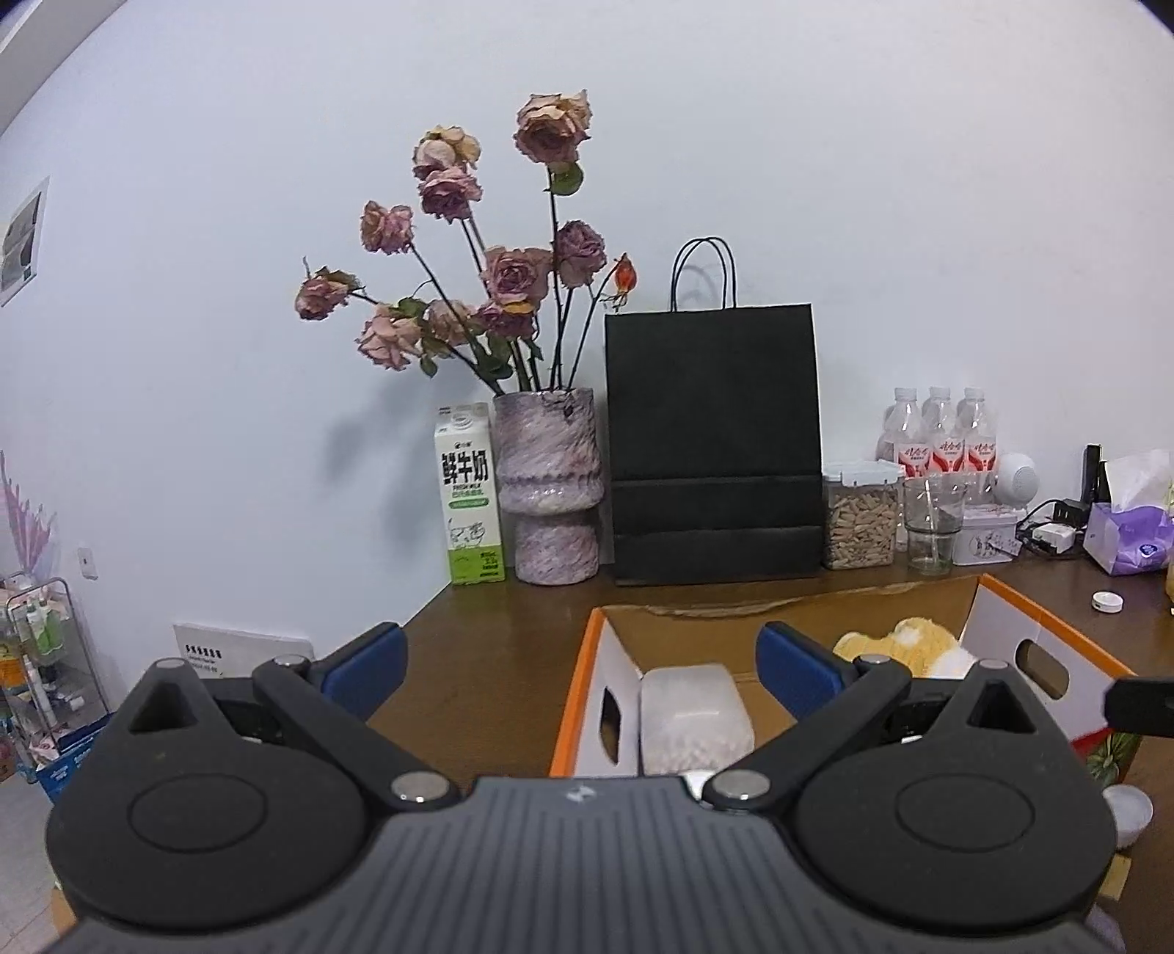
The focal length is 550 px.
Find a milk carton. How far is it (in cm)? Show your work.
Location: (462, 428)
Edge pixels: (441, 496), (496, 490)
Apparent span = sqrt((496 - 441)^2 + (496 - 490)^2) = 55 px
Physical span ≈ 7.3 cm
Distance = focal length * physical span / apparent span = 550 * 7.3 / 55 = 73.0 cm
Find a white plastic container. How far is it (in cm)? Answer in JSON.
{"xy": [988, 528], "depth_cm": 57.1}
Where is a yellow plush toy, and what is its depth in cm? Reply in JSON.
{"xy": [927, 647], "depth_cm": 31.0}
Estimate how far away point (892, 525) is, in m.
0.62
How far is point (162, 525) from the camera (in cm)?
92.2
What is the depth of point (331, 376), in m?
0.81
